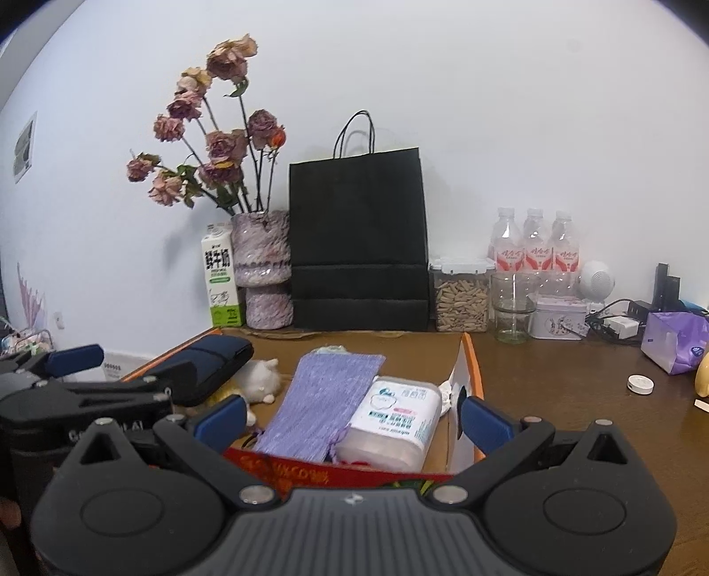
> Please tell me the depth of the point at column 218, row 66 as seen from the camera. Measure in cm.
36.3
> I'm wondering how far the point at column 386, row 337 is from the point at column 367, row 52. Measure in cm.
64.3
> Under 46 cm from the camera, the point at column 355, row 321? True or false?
false
